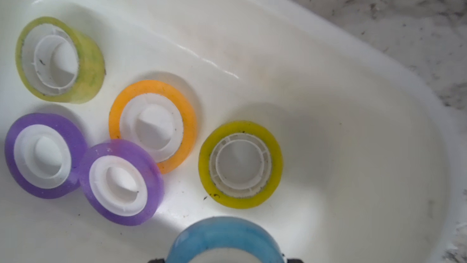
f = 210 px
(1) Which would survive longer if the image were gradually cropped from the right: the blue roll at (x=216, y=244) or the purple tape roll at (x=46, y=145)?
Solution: the purple tape roll
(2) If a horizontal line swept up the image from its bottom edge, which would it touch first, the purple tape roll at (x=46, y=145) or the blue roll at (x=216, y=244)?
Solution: the blue roll
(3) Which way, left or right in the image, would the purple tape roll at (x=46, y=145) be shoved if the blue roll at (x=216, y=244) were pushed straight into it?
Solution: left
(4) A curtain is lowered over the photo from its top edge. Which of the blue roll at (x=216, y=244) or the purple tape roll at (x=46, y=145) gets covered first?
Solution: the purple tape roll
